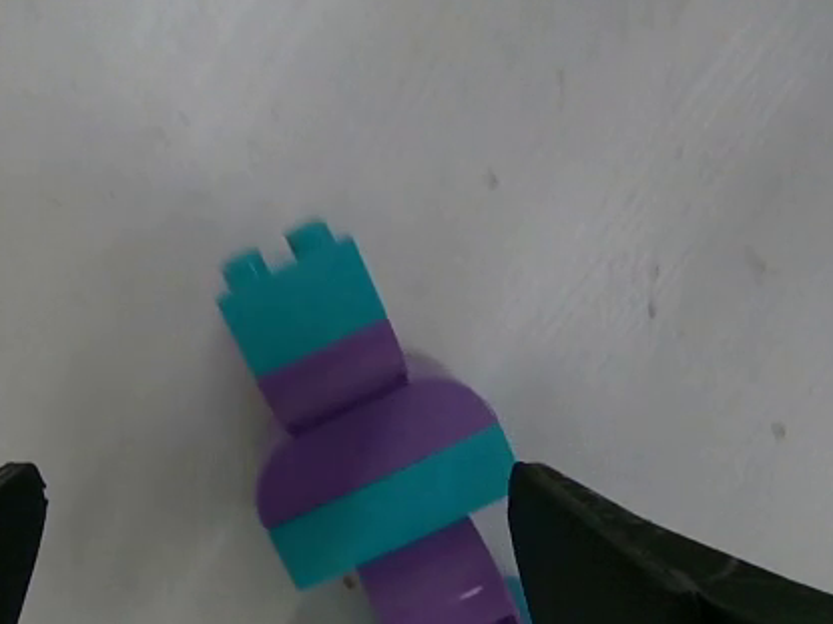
Q1. If the teal lego at <288, 312> stays put and the purple brick at <440, 598> is nudged so they touch, which way is the purple brick at <440, 598> nudged, right or left, as the camera sees it?
A1. left

Q2. Spin the picture a full turn in its own plane. Which side of the teal lego at <288, 312> is the purple brick at <440, 598> on then, right or left?
A2. right

